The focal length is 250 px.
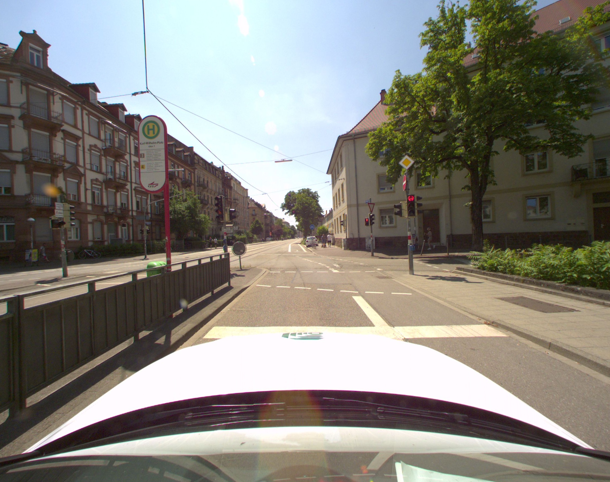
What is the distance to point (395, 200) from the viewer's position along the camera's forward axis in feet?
71.8

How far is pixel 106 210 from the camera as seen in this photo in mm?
27657

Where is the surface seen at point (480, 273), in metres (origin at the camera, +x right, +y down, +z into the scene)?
(5.73, 1.05, 8.46)

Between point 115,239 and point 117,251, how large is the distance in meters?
2.37

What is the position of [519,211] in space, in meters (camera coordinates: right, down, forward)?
(14.75, -2.03, 17.74)

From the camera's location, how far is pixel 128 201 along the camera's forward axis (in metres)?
31.3

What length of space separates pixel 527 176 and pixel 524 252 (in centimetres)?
1452

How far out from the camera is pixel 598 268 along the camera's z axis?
214 inches

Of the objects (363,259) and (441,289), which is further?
(363,259)

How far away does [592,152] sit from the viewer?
15.6 metres

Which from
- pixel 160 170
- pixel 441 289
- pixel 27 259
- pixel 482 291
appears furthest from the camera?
pixel 27 259

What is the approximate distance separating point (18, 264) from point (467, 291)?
98.2 feet

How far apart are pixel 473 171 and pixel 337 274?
12005 mm

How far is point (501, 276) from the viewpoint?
7.61 metres

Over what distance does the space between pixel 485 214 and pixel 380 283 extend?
15.8m

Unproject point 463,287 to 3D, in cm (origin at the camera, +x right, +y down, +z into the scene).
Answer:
(430, 126, 703)

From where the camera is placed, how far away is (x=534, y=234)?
17306mm

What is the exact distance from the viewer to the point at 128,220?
3117 cm

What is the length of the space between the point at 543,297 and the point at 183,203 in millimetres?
38744

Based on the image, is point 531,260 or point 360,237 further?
point 360,237

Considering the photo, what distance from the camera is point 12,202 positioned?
784 inches

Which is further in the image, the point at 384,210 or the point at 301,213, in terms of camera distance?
the point at 301,213

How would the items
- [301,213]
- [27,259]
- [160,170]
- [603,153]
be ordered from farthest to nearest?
[301,213]
[27,259]
[603,153]
[160,170]
